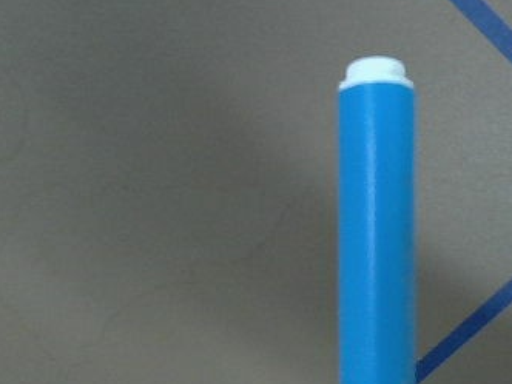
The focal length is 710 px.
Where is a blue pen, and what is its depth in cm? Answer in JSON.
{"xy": [373, 91], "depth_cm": 11.9}
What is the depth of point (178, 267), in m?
0.372
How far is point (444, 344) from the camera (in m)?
0.380
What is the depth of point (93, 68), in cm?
33.6
